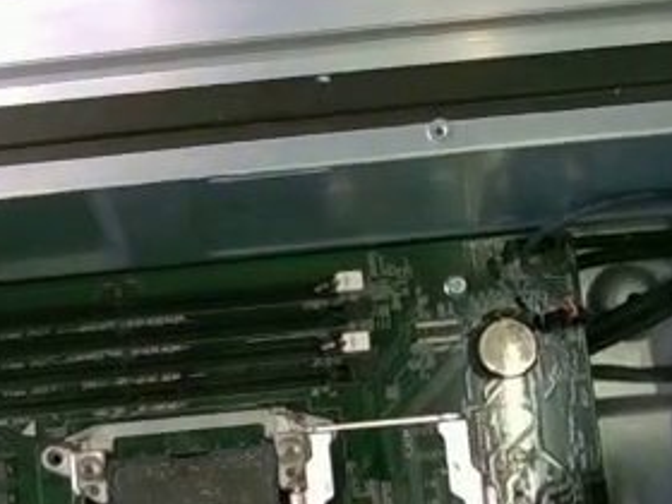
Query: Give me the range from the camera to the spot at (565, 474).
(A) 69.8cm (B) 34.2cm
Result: B
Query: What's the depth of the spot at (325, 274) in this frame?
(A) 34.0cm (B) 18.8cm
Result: A
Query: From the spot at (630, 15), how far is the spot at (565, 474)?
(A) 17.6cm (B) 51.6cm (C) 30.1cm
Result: A
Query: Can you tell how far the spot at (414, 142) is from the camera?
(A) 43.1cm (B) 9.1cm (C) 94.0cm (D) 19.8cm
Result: D
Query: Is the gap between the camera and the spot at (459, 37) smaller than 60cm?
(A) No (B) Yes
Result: B
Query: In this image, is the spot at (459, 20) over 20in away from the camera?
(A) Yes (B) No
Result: B
